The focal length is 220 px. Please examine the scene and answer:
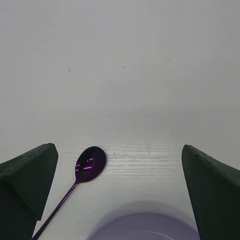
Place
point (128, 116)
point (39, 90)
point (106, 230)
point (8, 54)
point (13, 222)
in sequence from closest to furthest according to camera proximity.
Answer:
1. point (13, 222)
2. point (106, 230)
3. point (128, 116)
4. point (39, 90)
5. point (8, 54)

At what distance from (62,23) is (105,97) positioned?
0.556 ft

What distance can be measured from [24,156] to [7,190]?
0.084 ft

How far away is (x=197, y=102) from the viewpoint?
332 millimetres

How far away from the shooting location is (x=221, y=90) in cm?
33.4

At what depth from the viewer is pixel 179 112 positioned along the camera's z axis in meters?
0.331

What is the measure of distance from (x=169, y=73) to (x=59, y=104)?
0.183 m

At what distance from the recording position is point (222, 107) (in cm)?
32.6

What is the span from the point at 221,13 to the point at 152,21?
121 mm

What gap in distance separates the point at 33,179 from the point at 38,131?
0.791ft

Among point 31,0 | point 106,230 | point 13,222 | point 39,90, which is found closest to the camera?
point 13,222

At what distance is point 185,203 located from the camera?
294 mm

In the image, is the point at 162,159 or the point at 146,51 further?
the point at 146,51

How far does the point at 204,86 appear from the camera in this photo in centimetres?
33.9

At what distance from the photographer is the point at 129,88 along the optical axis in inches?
13.73

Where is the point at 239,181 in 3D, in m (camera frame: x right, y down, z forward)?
(0.046, 0.024, 0.081)

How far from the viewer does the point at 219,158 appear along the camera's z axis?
0.306 metres

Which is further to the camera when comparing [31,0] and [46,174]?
[31,0]

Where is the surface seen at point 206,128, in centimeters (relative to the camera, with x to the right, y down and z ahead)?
(12.8, 1.2, 32.0)

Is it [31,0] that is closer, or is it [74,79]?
[74,79]

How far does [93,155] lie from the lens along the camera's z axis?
0.305 metres

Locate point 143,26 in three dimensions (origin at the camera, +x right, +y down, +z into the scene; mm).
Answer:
(41, -163, 379)

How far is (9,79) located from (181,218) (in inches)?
13.84
